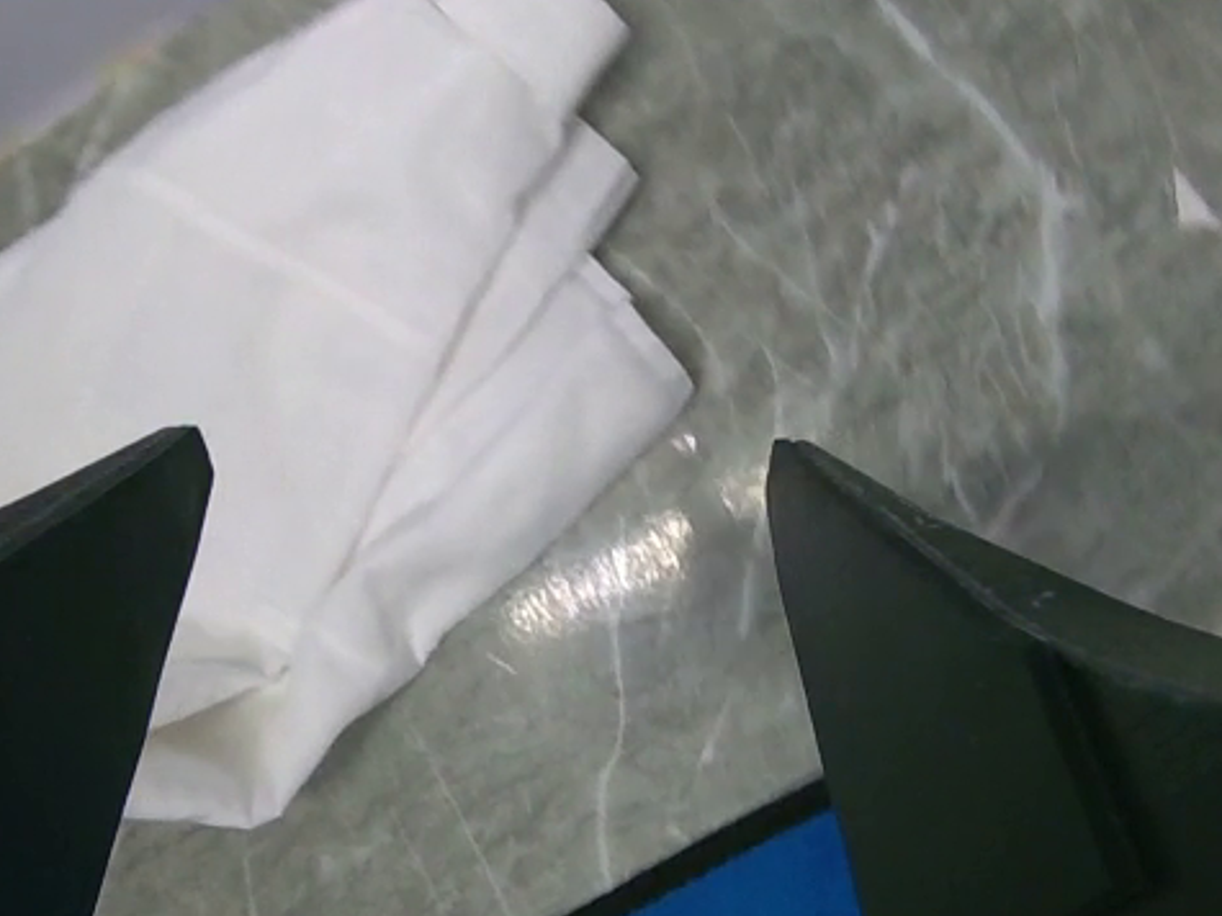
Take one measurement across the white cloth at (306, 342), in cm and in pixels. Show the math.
Real size ≈ 23.1 cm
Opposite edges: (124, 149), (518, 567)
Apparent size = √((518 - 124)² + (567 - 149)²) = 574 px
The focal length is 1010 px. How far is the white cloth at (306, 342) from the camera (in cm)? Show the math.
Distance from the camera = focal length × real size / apparent size = 1010 × 23.1 / 574 = 40.6 cm
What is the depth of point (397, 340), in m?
0.371
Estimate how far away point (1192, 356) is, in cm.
30.8
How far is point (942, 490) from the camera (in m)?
0.325
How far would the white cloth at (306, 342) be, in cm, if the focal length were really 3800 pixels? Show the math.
Distance from the camera = focal length × real size / apparent size = 3800 × 23.1 / 574 = 152.9 cm
